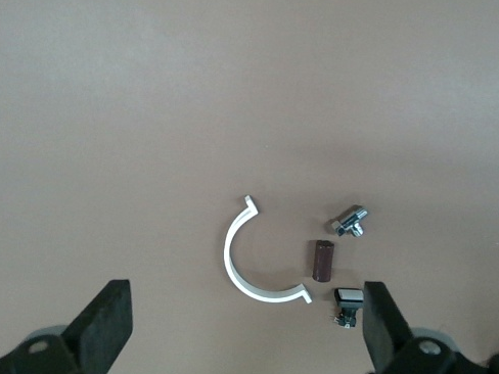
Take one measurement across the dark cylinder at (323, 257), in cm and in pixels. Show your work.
True span ≈ 6.6 cm
Opposite edges: (321, 281), (325, 241)
Apparent span = √((325 - 321)² + (281 - 241)²) = 40 px
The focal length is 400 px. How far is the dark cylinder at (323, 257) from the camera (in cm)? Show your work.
Distance = focal length · true span / apparent span = 400 · 6.6 / 40 = 66.0 cm
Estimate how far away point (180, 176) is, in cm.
61.6
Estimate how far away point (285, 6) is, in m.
0.592
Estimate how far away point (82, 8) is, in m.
0.572
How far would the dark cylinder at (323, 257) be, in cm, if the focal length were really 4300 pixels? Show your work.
Distance = focal length · true span / apparent span = 4300 · 6.6 / 40 = 709.5 cm
